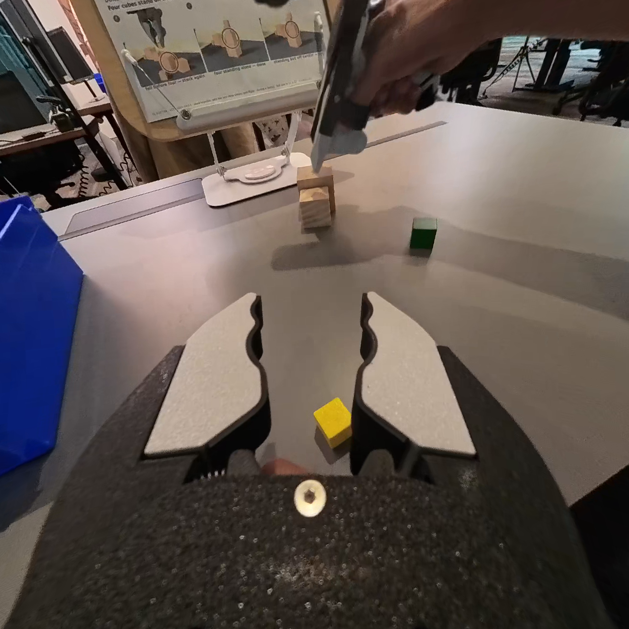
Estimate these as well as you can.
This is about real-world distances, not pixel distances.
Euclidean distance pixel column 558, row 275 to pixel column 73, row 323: 50.2 centimetres
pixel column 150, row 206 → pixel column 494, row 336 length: 58.4 centimetres
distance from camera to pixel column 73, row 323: 29.1 centimetres
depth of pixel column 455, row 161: 45.6 centimetres
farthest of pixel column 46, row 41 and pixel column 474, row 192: Pixel column 46, row 41
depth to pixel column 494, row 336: 21.6 centimetres
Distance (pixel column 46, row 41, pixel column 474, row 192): 198.3 centimetres
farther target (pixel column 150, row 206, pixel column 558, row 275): Pixel column 150, row 206
